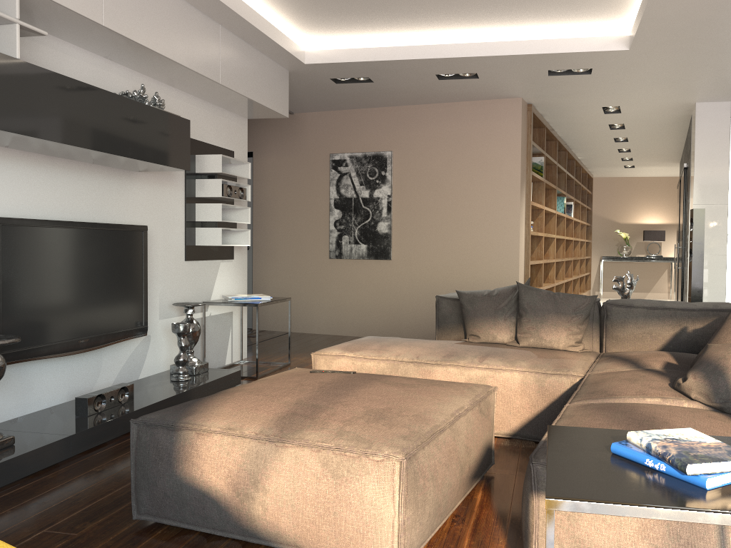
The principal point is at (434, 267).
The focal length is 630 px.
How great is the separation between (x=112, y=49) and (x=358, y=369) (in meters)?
2.29

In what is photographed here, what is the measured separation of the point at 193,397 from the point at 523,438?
2049 mm

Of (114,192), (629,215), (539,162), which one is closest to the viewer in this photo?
(114,192)

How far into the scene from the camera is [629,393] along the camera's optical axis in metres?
2.46

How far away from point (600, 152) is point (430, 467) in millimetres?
8467

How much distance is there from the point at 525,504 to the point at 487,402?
0.83 meters

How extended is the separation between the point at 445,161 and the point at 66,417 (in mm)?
4327

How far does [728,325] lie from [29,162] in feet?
11.4

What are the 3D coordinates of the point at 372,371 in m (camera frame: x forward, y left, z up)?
(3.46, 0.34, -0.57)

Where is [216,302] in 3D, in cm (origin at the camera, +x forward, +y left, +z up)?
(472, 164, -26)

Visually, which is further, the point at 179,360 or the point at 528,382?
the point at 179,360

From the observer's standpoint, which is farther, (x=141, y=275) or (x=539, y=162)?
(x=539, y=162)

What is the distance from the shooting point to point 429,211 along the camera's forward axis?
6.61 metres

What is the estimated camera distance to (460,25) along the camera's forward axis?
478cm

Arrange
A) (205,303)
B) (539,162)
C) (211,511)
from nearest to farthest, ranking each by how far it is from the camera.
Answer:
1. (211,511)
2. (205,303)
3. (539,162)

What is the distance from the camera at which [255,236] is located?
7369 millimetres

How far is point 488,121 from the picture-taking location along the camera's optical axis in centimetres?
637

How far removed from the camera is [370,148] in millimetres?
6831

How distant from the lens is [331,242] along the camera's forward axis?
6991 millimetres

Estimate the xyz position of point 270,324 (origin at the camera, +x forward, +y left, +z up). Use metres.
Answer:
(7.32, 1.91, -0.66)

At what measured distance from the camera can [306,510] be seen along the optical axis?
192 centimetres

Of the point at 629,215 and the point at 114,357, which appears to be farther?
the point at 629,215

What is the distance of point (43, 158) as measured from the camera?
3302mm
